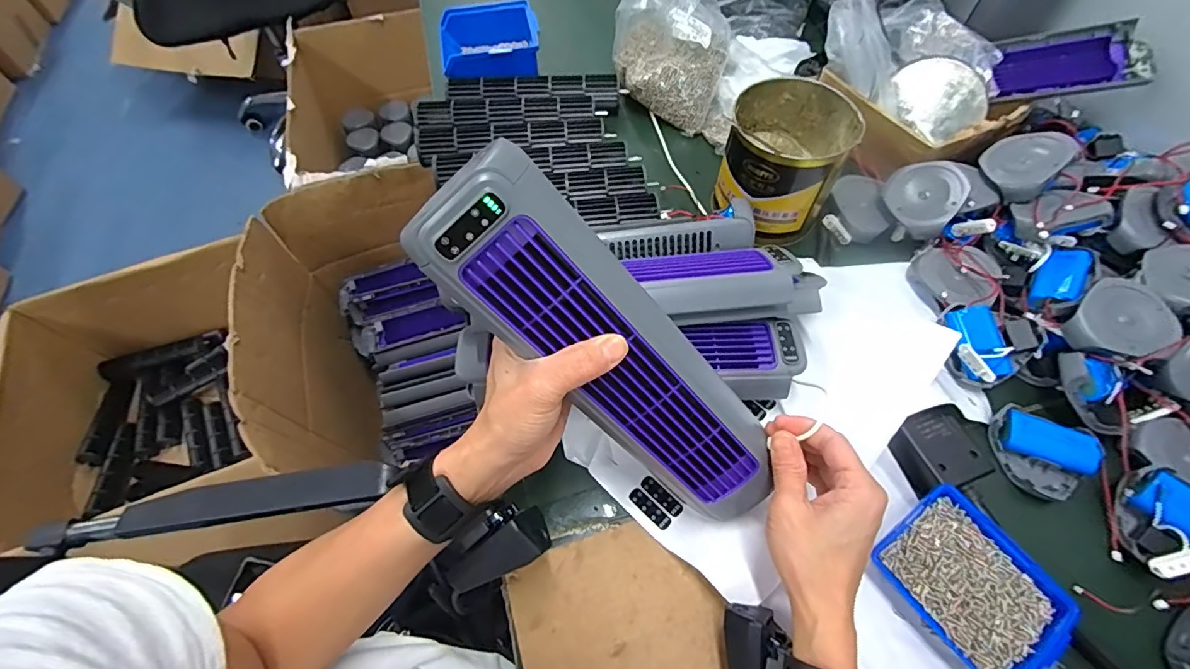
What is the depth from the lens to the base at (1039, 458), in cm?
43.4
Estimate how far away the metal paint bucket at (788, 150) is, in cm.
53.7
